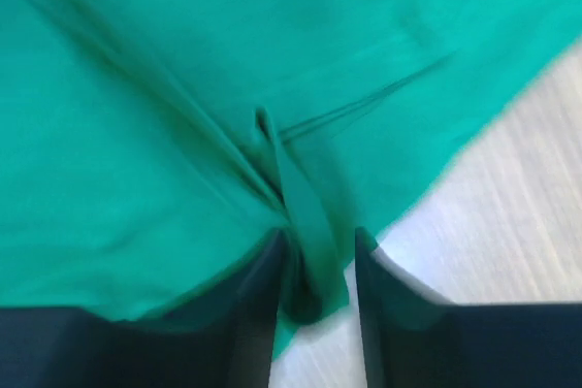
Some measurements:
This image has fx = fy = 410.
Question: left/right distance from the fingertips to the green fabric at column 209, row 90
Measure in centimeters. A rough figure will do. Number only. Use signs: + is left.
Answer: 5

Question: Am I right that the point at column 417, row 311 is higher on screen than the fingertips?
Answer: no

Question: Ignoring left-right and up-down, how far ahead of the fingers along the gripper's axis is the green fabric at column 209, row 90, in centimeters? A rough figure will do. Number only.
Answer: 7

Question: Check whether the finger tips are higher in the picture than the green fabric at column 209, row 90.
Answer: no

